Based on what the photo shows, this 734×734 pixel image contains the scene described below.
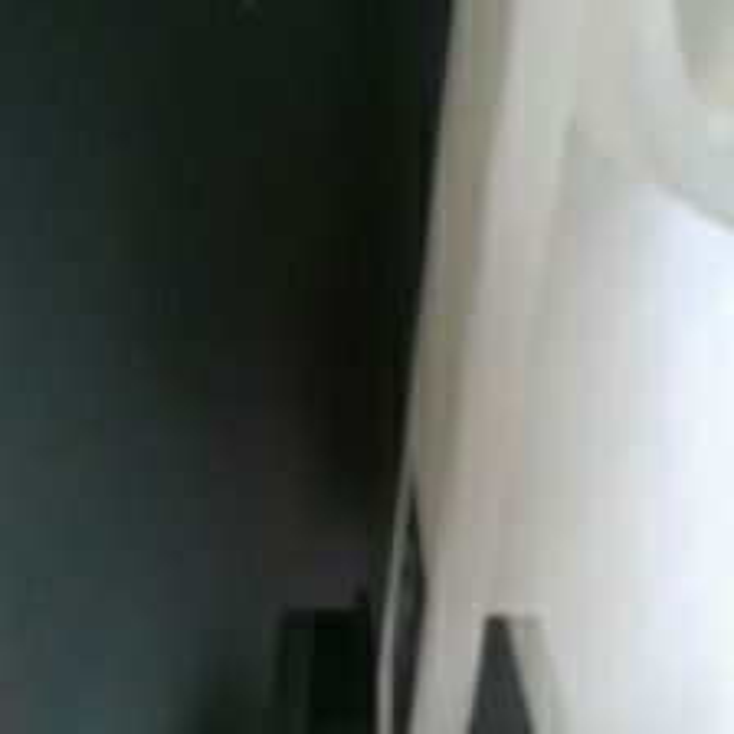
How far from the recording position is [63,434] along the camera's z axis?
8.9cm

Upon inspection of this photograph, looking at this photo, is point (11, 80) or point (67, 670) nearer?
point (11, 80)

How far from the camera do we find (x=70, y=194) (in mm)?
81

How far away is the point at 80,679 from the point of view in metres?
0.099

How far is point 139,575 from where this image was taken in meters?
0.095

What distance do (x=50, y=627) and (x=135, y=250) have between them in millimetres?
46

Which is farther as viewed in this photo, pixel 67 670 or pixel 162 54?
pixel 67 670

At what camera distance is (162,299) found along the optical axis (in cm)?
8.5

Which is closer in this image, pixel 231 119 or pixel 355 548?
pixel 231 119

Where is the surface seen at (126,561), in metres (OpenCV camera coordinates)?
(-0.045, 0.020, 0.094)

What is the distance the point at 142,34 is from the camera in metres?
0.077

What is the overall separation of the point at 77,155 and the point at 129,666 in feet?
0.176

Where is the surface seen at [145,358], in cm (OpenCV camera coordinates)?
(-3.8, 0.0, 8.7)

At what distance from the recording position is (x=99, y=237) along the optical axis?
8.3cm

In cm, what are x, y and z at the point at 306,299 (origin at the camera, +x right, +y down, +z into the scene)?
(-1.1, -0.6, 9.0)

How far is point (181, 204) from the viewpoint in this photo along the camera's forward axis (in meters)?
0.082

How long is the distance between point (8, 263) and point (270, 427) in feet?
0.144

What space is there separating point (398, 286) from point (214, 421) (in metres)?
0.036

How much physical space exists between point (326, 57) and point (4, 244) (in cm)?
5.4

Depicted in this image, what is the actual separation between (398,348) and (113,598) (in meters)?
0.059

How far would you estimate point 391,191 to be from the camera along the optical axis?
9.4 centimetres
